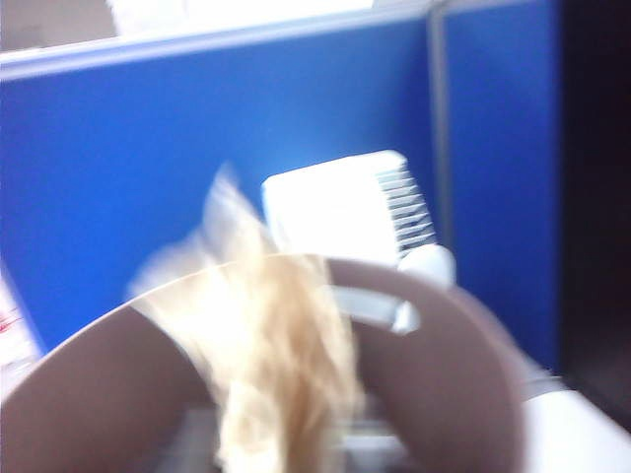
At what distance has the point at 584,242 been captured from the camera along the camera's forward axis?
0.823 feet

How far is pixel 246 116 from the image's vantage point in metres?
0.559

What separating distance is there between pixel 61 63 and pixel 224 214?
24.3 centimetres

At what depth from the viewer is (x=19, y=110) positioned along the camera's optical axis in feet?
1.576

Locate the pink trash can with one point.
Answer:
(99, 393)

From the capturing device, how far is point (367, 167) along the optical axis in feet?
1.531

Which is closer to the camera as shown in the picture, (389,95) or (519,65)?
(519,65)

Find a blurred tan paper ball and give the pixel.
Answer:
(281, 365)

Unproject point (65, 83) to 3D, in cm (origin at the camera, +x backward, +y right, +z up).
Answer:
(-48.6, -27.6, 16.4)

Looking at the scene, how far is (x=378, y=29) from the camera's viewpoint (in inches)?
22.64

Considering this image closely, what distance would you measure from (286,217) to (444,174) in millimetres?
328

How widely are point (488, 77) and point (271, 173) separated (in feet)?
0.946

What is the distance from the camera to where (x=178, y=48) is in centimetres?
51.5

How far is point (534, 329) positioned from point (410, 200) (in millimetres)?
248

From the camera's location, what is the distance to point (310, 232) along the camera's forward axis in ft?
1.376

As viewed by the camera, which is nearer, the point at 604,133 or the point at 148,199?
the point at 604,133

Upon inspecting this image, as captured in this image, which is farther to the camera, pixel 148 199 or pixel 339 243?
pixel 148 199

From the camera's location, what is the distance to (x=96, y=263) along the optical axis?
56.4cm

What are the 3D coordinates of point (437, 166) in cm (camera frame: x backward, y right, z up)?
(-66.5, 17.2, 10.2)
